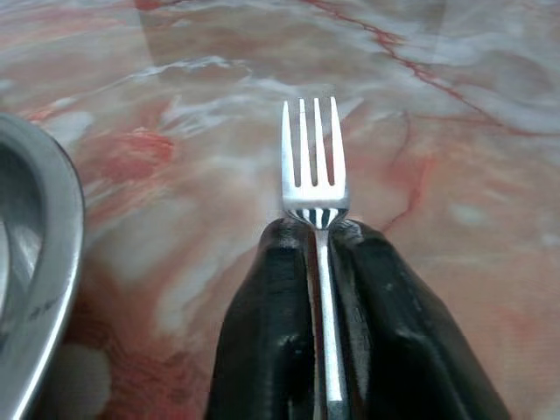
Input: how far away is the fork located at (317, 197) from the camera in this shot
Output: 5 in
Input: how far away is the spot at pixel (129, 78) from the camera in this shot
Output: 9 in
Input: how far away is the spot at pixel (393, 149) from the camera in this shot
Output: 6 in
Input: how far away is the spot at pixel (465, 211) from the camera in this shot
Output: 5 in
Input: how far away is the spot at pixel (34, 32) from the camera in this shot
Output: 12 in
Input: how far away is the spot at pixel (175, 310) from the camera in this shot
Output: 4 in
